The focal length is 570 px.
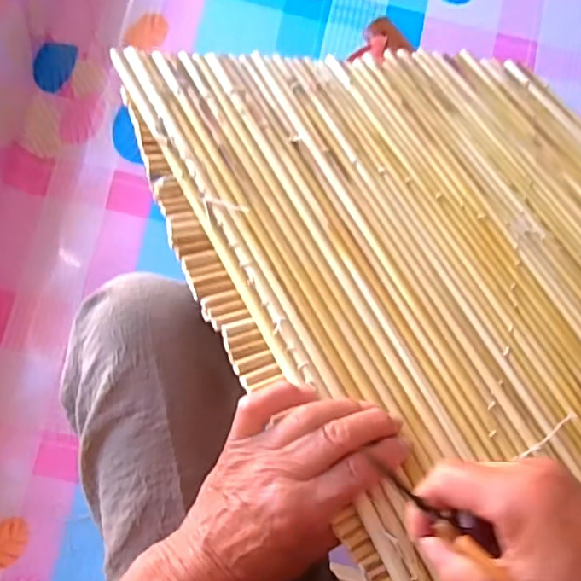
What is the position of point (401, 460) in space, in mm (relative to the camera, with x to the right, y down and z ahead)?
(63, 97, 306)

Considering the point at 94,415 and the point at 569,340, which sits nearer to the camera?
the point at 94,415

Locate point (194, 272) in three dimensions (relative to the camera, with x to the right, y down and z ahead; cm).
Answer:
(-5.6, -0.6, 36.7)

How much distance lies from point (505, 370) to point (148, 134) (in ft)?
0.924

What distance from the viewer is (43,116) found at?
2.826ft

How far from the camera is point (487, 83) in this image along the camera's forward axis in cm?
60.3

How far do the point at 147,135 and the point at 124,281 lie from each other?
100mm

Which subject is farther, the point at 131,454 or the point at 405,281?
the point at 405,281

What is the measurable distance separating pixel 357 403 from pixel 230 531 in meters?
0.096

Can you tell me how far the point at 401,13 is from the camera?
36.44 inches

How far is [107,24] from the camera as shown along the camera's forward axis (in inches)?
35.98

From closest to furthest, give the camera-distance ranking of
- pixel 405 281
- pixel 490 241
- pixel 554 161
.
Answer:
pixel 405 281 → pixel 490 241 → pixel 554 161

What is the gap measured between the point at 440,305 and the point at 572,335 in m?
0.111

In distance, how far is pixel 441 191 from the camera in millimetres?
463

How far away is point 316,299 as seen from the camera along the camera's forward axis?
0.365m

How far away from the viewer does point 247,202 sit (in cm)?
39.7

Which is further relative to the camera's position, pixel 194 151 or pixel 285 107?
pixel 285 107

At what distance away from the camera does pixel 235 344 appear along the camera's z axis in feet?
1.127

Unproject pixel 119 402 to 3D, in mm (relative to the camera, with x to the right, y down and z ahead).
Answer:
(-100, 70, 350)

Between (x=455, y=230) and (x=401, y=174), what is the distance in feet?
0.200

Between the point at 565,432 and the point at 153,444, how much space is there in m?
0.263

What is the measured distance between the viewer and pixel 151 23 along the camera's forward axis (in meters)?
0.902

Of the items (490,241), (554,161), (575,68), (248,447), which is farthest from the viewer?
(575,68)
